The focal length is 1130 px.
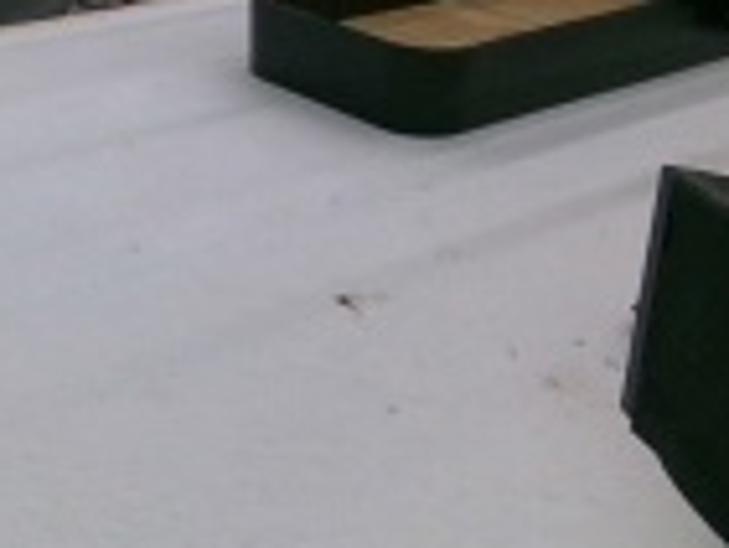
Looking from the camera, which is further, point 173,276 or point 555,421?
point 173,276

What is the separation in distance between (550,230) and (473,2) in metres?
0.20

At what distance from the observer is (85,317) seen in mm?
257

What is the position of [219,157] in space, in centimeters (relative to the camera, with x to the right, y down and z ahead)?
(-4.5, -3.6, 35.0)

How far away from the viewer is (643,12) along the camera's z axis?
43.1 cm

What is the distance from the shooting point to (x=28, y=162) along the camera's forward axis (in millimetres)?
331

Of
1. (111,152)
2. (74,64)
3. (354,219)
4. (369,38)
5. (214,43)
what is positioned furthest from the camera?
(214,43)

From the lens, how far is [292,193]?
0.33m

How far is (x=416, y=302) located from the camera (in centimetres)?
28.2

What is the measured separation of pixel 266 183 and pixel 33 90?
111 mm

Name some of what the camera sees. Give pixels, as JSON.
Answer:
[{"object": "tray", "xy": [509, 28]}]

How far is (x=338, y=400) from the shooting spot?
241mm

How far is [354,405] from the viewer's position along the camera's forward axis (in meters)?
0.24

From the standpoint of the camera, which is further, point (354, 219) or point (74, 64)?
point (74, 64)

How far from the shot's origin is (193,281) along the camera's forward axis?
0.28 meters

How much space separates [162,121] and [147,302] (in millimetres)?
122

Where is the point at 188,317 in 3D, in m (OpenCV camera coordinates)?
(-0.041, 0.010, 0.263)
